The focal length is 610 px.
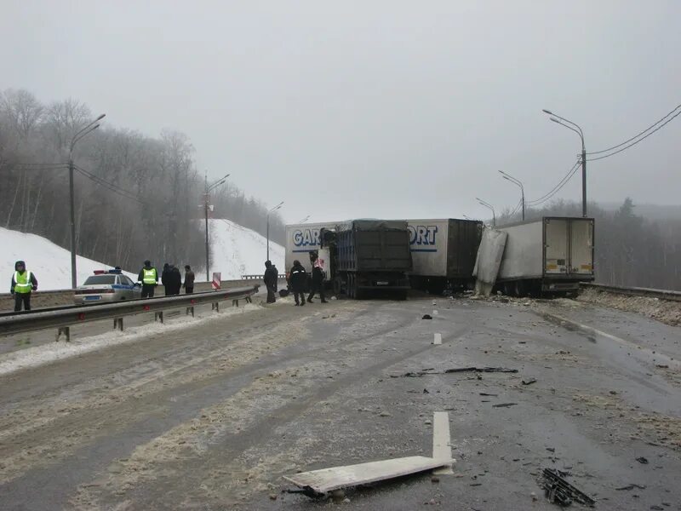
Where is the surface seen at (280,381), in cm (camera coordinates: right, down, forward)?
(-76, 159, 769)

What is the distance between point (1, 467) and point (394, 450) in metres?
2.97

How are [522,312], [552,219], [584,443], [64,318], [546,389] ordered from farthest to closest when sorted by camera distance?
[552,219] > [522,312] > [64,318] > [546,389] > [584,443]

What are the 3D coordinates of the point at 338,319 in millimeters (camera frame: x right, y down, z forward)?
(-57, 1722, 16359)

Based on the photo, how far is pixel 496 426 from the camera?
18.4 feet

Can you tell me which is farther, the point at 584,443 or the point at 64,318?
the point at 64,318

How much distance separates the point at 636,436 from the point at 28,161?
71.9m

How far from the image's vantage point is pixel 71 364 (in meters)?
9.29

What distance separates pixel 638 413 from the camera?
608 cm

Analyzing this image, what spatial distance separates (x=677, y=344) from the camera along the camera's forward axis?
11898 mm

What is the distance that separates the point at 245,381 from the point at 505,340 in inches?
236

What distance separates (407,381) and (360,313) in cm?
1055

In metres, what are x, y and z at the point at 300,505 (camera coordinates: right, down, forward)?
(-0.25, 1.55, 3.79)

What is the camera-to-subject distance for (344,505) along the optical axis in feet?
12.4

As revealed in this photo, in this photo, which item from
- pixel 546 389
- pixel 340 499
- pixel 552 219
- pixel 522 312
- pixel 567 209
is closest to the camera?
pixel 340 499

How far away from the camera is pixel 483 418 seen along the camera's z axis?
232 inches

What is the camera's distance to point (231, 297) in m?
20.8

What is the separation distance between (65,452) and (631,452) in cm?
452

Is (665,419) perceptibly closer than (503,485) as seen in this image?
No

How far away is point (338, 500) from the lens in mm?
3854

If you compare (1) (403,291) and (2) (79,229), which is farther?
(2) (79,229)

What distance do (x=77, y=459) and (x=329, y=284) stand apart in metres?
24.5

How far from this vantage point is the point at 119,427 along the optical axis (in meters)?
5.61
